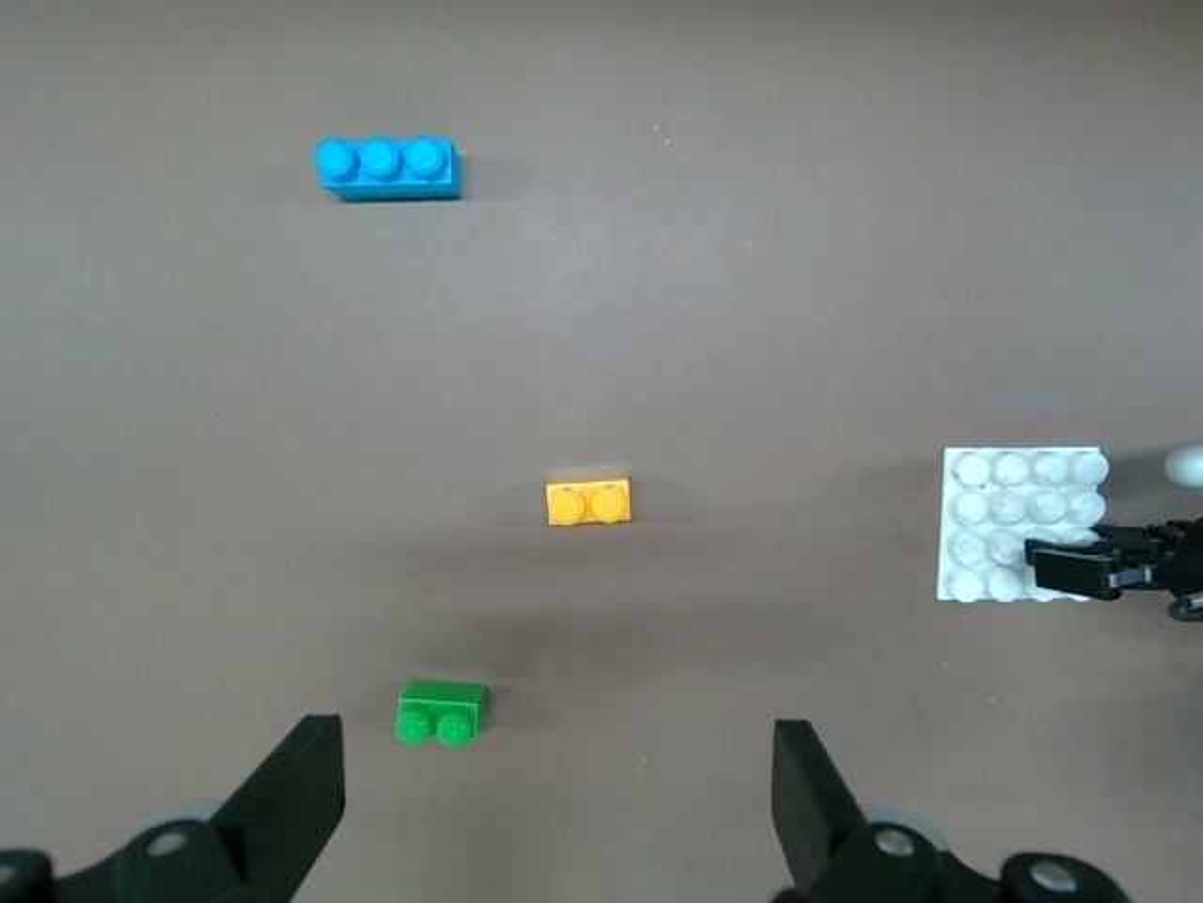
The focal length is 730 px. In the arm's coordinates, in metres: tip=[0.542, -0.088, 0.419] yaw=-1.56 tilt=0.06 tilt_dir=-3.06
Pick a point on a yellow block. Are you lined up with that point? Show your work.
Yellow block: at (598, 499)
Spot straight below the gripper: (592, 459)
Error right in the image ≈ 0.004 m
Error up in the image ≈ -0.023 m
Image right, in the arm's axes = (cos(yaw), sin(yaw)) = (cos(-1.56), sin(-1.56)) = (0.011, -1.000)
Image up, in the arm's axes = (-sin(yaw), cos(yaw)) = (1.000, 0.011)
Move = error right × image right + error up × image up = 0.004 × (0.011, -1.000) + (-0.023) × (1.000, 0.011) = (-0.023, -0.004) m
New position = tip + move = (0.542, -0.088) + (-0.023, -0.004) = (0.519, -0.092) m
Distance to move = √((-0.023)² + (-0.004)²) = 0.023 m
Lined up (within 0.02 m)? 0.023 ≥ 0.02, so no
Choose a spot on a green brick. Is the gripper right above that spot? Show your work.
Green brick: at (444, 710)
Spot straight below the gripper: (592, 459)
Error right in the image ≈ -0.119 m
Error up in the image ≈ -0.187 m
Image right, in the arm's axes = (cos(yaw), sin(yaw)) = (cos(-1.56), sin(-1.56)) = (0.011, -1.000)
Image up, in the arm's axes = (-sin(yaw), cos(yaw)) = (1.000, 0.011)
Move = error right × image right + error up × image up = -0.119 × (0.011, -1.000) + (-0.187) × (1.000, 0.011) = (-0.188, 0.117) m
New position = tip + move = (0.542, -0.088) + (-0.188, 0.117) = (0.354, 0.029) m
Distance to move = √((-0.188)² + 0.117²) = 0.221 m
Lined up (within 0.02 m)? 0.221 ≥ 0.02, so no
